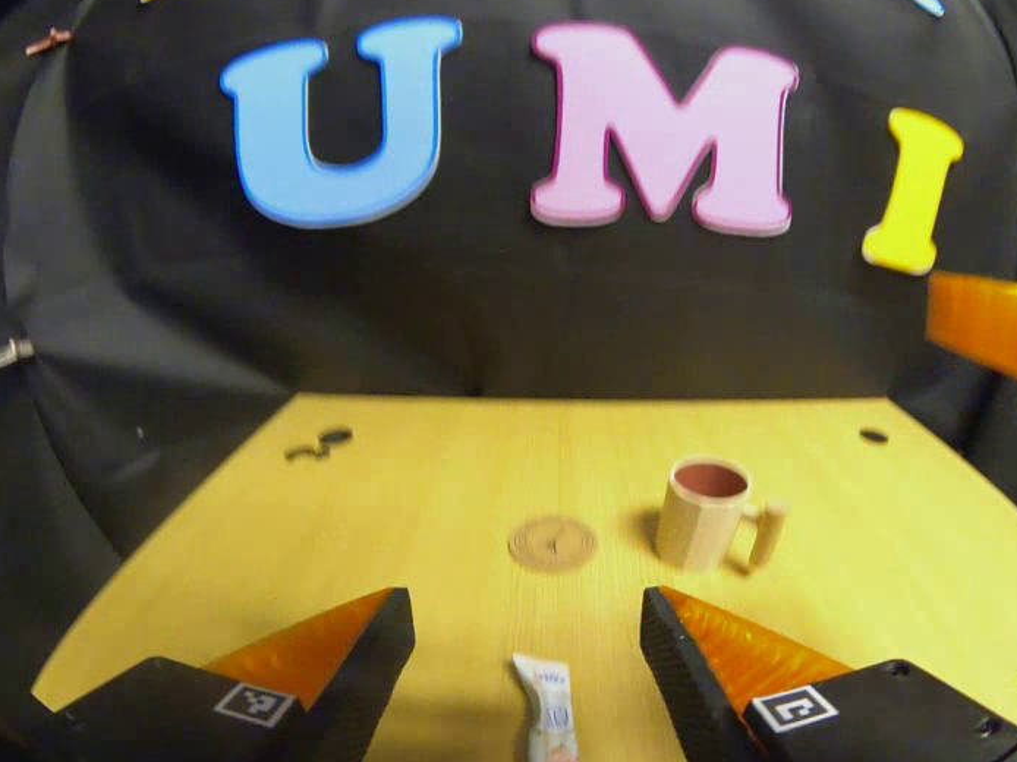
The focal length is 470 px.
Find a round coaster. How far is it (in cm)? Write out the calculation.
Pixel: (553, 542)
Endpoints: (511, 538), (594, 549)
Apparent size = √((594 - 511)² + (549 - 538)²) = 84 px
True size ≈ 8.6 cm
Distance = focal length · true size / apparent size = 470 · 8.6 / 84 = 48.1 cm
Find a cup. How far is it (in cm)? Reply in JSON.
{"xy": [704, 515], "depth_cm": 37.9}
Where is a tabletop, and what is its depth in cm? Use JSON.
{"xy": [418, 493], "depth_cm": 53.1}
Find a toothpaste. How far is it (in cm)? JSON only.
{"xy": [550, 737], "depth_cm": 24.2}
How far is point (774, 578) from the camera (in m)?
0.40
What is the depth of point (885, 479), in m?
0.55
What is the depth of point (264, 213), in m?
0.51
